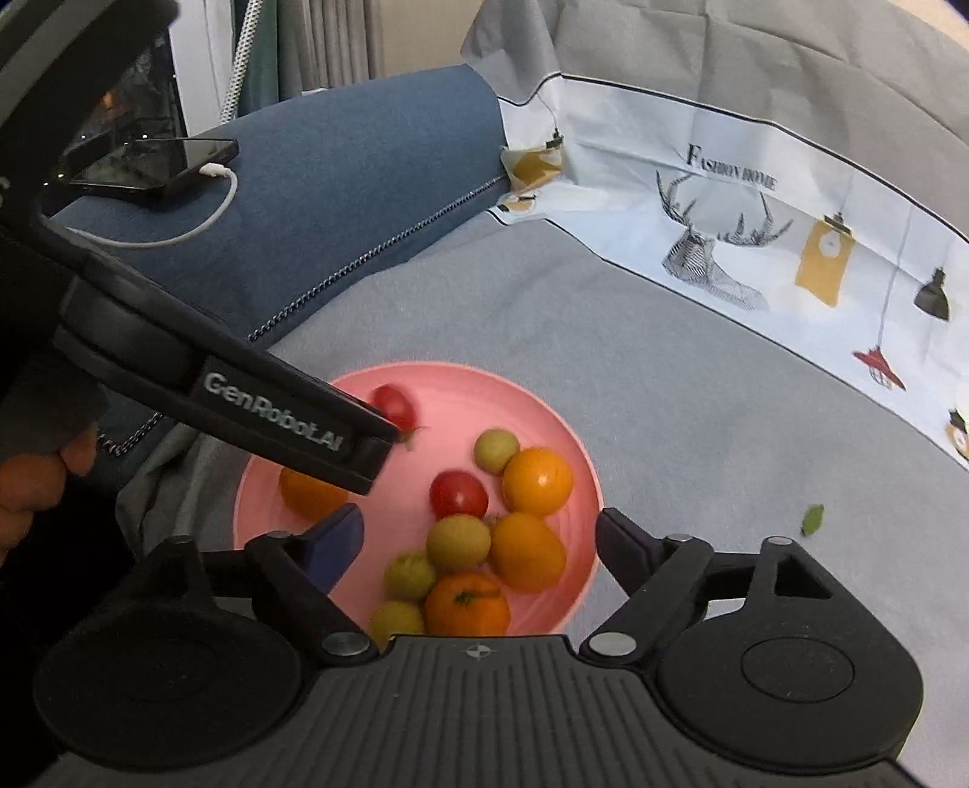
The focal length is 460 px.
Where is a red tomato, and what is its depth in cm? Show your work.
Location: (458, 494)
Opposite edges: (429, 496), (487, 491)
Apparent size = √((487 − 429)² + (496 − 491)²) = 58 px
Real size ≈ 3.1 cm
Distance = focal length × real size / apparent size = 460 × 3.1 / 58 = 24.6 cm
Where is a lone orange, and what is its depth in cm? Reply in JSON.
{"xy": [309, 494], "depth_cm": 22.5}
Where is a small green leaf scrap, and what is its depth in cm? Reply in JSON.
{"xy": [812, 519], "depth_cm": 24.5}
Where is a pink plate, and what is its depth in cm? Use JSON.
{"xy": [569, 442], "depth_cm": 25.8}
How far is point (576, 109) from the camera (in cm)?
47.5
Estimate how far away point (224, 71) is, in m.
0.671
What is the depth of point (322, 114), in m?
0.322
